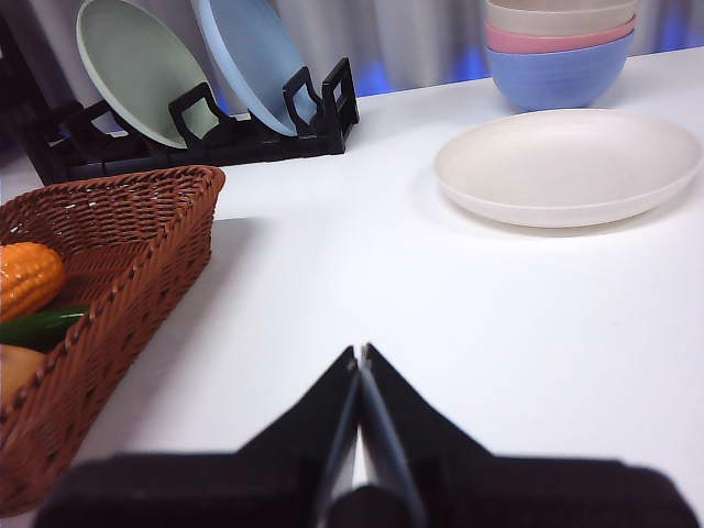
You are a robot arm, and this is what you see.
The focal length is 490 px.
Input: The cucumber seen at 44,323 is how far from the white plate seen at 567,165 (cm)? Return JSON.
Output: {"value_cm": 41.4}
Input: Compare the depth of the cucumber seen at 44,323 and the white plate seen at 567,165; which is closer to the camera? Return JSON.
Output: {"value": "cucumber"}
Input: Where along the depth axis is point 342,427, counting from the camera (cm)? Return JSON.
Output: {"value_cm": 9.1}
Input: Work out how far point 296,223 is from the camera's viewpoint. Answer in cm. Return JSON.
Output: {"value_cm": 44.9}
Input: How far is point 295,263 beyond point 527,452 as seen from the camera (cm)? Return JSON.
Output: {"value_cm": 17.2}
Input: How far away from the viewer does point 391,188 sit (cm)? Return JSON.
Output: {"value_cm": 47.5}
Input: Which is the more distant of point 102,183 and point 11,336? Return JSON.
Output: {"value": "point 102,183"}
